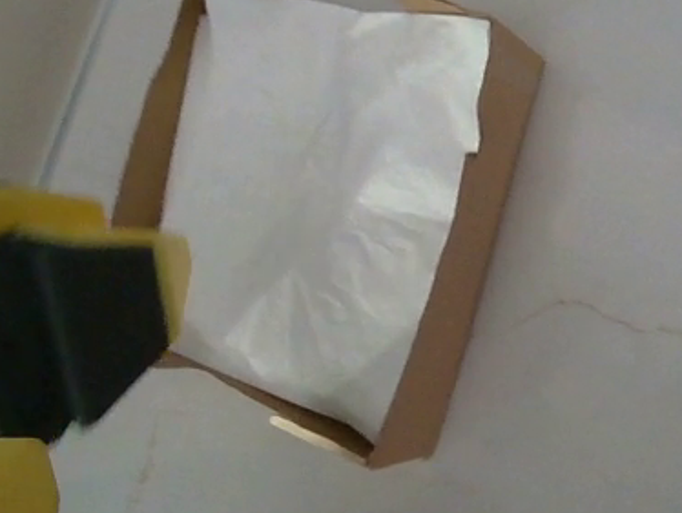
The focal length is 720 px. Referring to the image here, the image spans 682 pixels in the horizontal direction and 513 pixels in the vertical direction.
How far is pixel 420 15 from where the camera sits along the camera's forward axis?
33.5 cm

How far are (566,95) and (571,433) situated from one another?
0.512 ft

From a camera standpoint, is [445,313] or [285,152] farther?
[285,152]

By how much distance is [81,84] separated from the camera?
1.878 feet

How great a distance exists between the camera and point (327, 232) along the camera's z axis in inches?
14.75

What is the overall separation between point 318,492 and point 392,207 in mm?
161

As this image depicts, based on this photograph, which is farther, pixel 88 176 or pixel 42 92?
pixel 42 92

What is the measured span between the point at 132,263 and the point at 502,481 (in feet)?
0.671

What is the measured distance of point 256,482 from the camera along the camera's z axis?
41.9 centimetres

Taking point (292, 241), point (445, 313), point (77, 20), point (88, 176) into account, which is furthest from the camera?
point (77, 20)

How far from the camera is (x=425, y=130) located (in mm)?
332

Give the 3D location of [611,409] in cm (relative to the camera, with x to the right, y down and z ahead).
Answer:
(11.8, 6.7, 30.7)

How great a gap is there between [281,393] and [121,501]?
0.170 m

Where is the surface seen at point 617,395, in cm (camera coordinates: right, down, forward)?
(12.0, 6.0, 30.6)

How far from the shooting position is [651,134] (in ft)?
1.004

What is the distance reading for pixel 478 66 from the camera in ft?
0.991

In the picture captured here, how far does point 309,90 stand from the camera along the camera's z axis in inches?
15.36

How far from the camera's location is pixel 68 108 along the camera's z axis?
22.77 inches

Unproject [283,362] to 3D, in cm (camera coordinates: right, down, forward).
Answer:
(-2.9, 5.5, 38.2)

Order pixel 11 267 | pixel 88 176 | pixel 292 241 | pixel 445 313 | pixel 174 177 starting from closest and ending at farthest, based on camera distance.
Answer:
pixel 11 267, pixel 445 313, pixel 292 241, pixel 174 177, pixel 88 176

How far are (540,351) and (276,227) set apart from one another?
156 millimetres

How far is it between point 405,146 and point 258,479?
20.9 cm

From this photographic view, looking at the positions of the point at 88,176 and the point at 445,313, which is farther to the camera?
the point at 88,176
